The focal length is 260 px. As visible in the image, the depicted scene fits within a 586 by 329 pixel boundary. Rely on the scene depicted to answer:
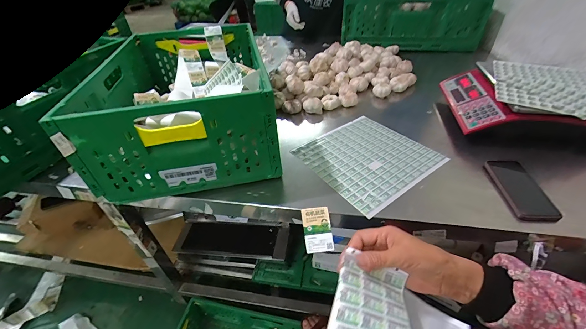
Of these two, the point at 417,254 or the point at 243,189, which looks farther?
the point at 243,189

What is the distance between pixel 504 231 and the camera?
489 mm

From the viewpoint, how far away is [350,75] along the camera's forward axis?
100.0 centimetres

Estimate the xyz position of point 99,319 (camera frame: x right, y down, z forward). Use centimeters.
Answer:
(-80.8, 64.9, 109.8)

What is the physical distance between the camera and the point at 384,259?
31.6cm

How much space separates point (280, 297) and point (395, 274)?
2.674ft

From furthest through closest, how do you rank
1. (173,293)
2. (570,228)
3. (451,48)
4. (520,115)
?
(451,48) → (173,293) → (520,115) → (570,228)

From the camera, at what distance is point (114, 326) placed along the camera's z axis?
1.09 meters

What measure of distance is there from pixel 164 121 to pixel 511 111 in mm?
777

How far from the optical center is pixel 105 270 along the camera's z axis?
1115mm

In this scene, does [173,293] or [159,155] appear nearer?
[159,155]

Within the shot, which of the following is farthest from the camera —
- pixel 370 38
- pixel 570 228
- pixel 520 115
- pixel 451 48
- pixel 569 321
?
pixel 370 38

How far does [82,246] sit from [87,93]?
1.03 metres

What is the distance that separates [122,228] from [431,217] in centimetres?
81.7

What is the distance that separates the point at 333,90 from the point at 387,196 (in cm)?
49.5

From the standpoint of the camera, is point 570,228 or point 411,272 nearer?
point 411,272

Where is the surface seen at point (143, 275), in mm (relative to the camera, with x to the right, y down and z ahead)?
(-610, 454, 1074)

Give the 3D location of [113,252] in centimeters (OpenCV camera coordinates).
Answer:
(-88.8, 43.6, 129.8)

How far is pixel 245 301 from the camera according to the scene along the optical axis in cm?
100.8

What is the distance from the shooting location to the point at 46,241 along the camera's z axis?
121.1 centimetres

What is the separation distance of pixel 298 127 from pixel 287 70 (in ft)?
0.94

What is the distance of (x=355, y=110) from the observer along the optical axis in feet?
2.85

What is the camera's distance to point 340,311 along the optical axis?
0.949 ft
